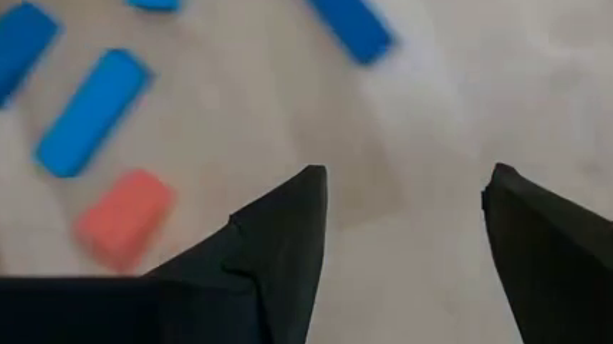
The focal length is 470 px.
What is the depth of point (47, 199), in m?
0.270
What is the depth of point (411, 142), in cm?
25.5
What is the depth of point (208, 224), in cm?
26.2
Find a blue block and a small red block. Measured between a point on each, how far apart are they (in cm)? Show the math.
Blue block: pixel (351, 19), depth: about 24.4 cm
Small red block: pixel (118, 224), depth: about 24.1 cm
Offset across the image: about 16.3 cm
Depth offset = 24.4 - 24.1 = 0.3 cm
Total distance = sqrt(offset across the image^2 + depth offset^2) = sqrt(16.3^2 + 0.3^2) = 16.3 cm
